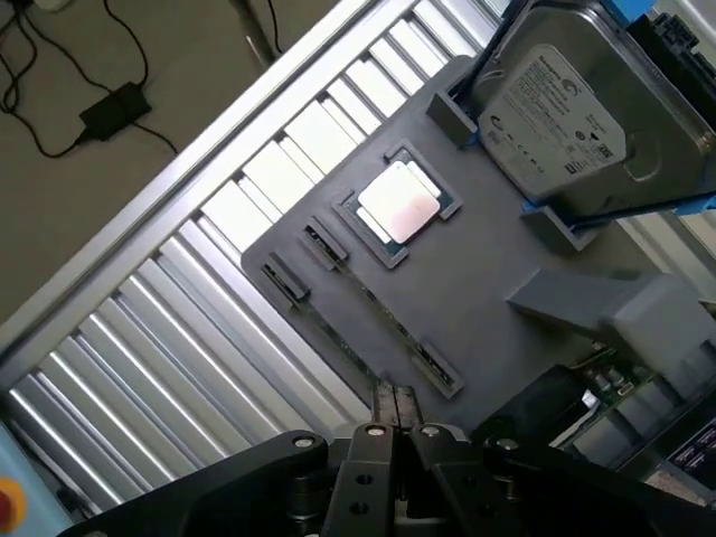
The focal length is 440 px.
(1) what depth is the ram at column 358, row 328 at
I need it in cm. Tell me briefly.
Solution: Its depth is about 29.8 centimetres.
